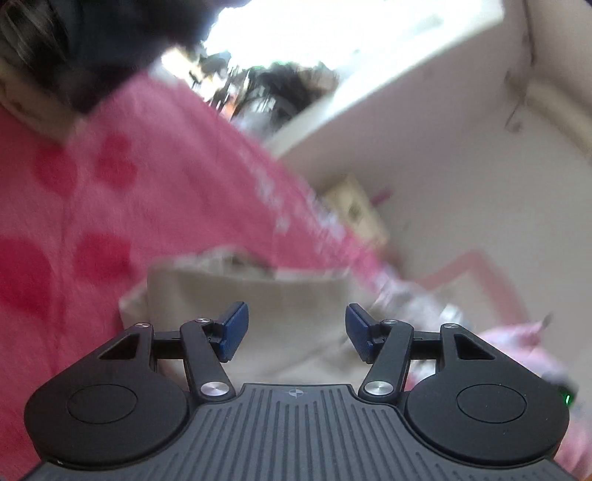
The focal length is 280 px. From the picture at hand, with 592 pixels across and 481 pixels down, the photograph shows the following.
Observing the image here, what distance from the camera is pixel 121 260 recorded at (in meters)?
0.155

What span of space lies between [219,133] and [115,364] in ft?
1.386

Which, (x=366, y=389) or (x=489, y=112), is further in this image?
(x=489, y=112)

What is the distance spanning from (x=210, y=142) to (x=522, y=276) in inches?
63.52

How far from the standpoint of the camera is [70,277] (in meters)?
0.114

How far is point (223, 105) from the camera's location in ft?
6.109

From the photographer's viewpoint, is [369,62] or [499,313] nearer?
[499,313]

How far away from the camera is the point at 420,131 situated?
65.11 inches

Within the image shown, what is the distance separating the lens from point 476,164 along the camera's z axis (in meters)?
1.545

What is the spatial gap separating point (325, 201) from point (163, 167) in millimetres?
1517

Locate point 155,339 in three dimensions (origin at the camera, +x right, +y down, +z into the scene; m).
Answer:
(-0.049, 0.034, 0.082)

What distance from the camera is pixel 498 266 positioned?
123.8 cm

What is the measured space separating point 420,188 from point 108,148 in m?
1.873

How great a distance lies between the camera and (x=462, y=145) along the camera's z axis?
64.69 inches

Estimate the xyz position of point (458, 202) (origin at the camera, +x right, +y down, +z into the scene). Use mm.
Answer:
(1046, -250, 1543)

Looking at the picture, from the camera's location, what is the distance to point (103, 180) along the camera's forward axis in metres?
0.170

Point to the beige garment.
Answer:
(281, 315)

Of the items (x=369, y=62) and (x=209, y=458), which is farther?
(x=369, y=62)
